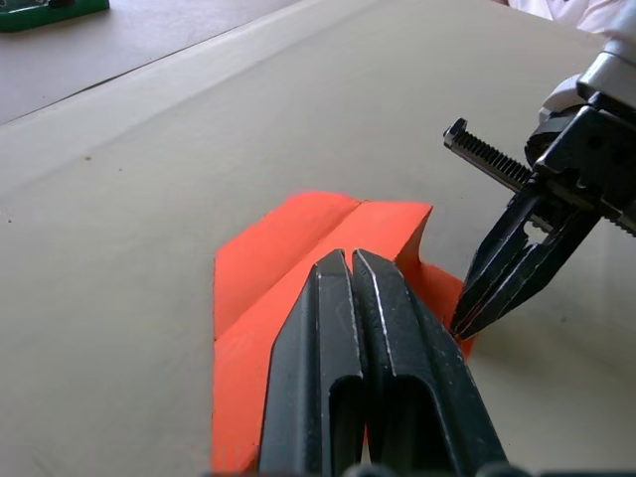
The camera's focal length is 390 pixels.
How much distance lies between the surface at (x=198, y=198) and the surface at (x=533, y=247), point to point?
Around 6.5 inches.
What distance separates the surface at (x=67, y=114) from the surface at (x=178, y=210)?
Around 4.5 inches.
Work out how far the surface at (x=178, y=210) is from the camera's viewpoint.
Around 8.2 inches.
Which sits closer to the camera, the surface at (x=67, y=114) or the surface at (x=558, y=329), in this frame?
The surface at (x=558, y=329).
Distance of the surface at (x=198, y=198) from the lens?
Around 8.5 inches.
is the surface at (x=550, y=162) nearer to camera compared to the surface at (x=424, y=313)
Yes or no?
No.
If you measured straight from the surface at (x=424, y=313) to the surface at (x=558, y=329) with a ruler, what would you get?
Around 6.0 inches.
